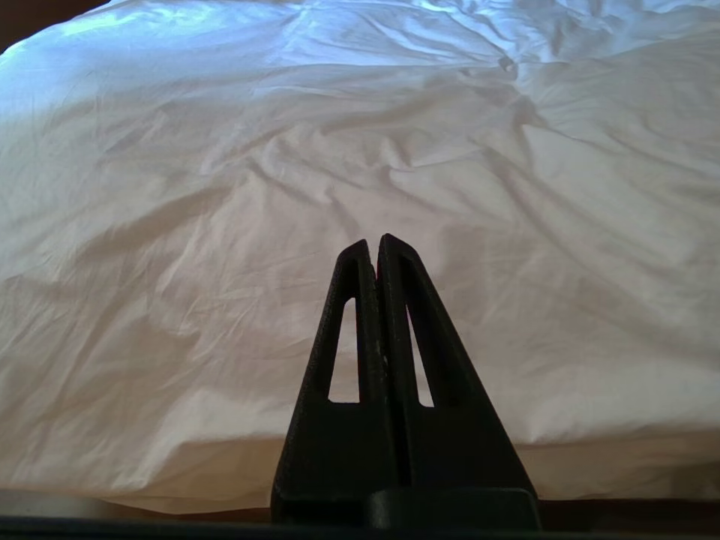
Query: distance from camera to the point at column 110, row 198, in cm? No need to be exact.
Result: roughly 36 centimetres
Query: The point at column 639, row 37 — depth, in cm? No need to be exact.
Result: roughly 68 centimetres
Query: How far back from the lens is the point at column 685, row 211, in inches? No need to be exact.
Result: roughly 14 inches
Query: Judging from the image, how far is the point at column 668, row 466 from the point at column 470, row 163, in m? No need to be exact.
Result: roughly 0.25 metres
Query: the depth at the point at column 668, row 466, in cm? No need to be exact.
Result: roughly 32 centimetres
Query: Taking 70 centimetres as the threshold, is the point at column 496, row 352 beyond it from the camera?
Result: no
